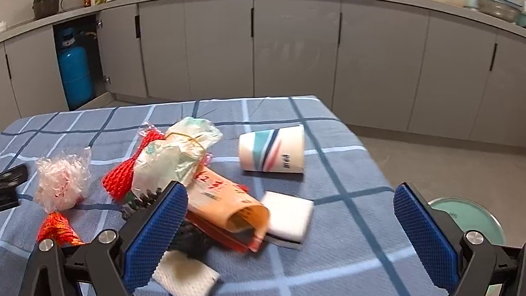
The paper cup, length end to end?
86 mm.
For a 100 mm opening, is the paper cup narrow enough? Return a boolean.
True
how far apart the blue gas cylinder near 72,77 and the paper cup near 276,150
1899 mm.
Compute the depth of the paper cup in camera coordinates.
325 mm.
